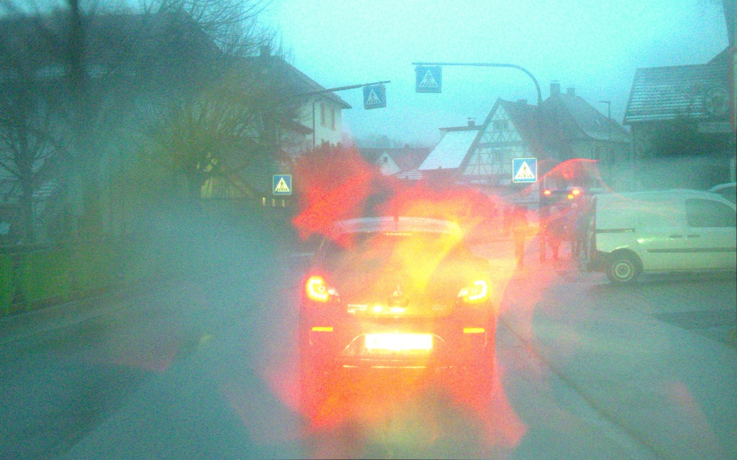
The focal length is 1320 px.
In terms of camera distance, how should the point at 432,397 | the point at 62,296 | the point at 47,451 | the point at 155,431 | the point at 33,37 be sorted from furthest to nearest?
the point at 33,37, the point at 62,296, the point at 432,397, the point at 155,431, the point at 47,451

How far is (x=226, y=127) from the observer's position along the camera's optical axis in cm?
4249

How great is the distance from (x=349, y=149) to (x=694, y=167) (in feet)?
72.2

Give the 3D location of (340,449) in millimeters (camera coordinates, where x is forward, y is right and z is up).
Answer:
(9875, -190, -1671)

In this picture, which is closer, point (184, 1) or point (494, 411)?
point (494, 411)

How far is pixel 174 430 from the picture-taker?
914 cm

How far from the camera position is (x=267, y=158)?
166ft

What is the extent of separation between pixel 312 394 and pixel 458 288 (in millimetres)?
1380

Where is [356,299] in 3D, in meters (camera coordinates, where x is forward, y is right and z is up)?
(10.14, -0.08, -0.57)

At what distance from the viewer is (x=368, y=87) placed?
1924 inches

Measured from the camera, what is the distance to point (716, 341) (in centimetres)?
1446

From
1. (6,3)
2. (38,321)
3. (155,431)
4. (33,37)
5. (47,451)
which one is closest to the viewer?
(47,451)

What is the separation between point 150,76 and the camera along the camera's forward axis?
27.3 m

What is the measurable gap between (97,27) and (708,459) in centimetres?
2032

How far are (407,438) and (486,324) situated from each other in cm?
108

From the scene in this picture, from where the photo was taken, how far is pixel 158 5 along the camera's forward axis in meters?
24.8

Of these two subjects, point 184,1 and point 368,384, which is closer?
point 368,384

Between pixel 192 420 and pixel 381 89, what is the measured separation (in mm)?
39391

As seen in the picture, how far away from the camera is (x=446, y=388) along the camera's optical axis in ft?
32.8

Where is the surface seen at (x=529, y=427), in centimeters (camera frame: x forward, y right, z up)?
(968, 120, -148)

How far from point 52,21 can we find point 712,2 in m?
17.7

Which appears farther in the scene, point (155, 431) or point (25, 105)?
point (25, 105)

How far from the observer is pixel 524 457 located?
8.36 m
